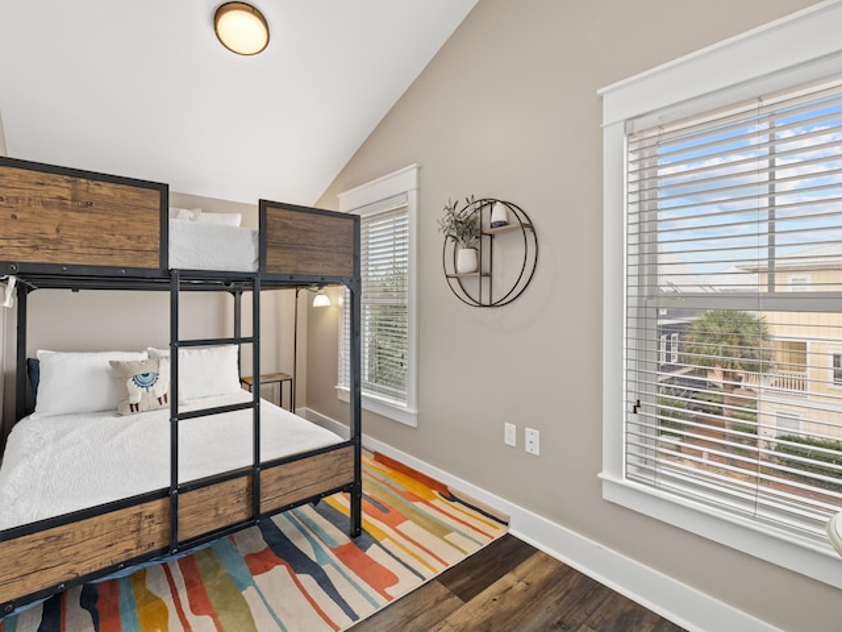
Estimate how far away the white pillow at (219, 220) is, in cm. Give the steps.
Endpoints: (196, 219), (242, 220)
Real span ~ 33.9 cm
Apparent span = sqrt((242 - 196)**2 + (220 - 219)**2) = 46 px
Focal length ~ 430 px
Distance from the camera = focal length * real span / apparent span = 430 * 33.9 / 46 = 316.9 cm
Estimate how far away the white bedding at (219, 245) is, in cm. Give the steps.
Endpoints: (169, 243), (258, 246)
Real span ~ 36.4 cm
Apparent span = sqrt((258 - 169)**2 + (246 - 243)**2) = 89 px
Distance from the camera = focal length * real span / apparent span = 430 * 36.4 / 89 = 175.9 cm
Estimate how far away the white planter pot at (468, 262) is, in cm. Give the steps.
Endpoints: (466, 247), (466, 273)
Real span ~ 14.6 cm
Apparent span = 273 - 247 = 26 px
Distance from the camera = focal length * real span / apparent span = 430 * 14.6 / 26 = 241.5 cm
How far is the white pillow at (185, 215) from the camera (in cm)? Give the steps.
Endpoints: (169, 213), (201, 214)
Real span ~ 23.7 cm
Apparent span = sqrt((201 - 169)**2 + (214 - 213)**2) = 32 px
Distance from the camera = focal length * real span / apparent span = 430 * 23.7 / 32 = 318.5 cm
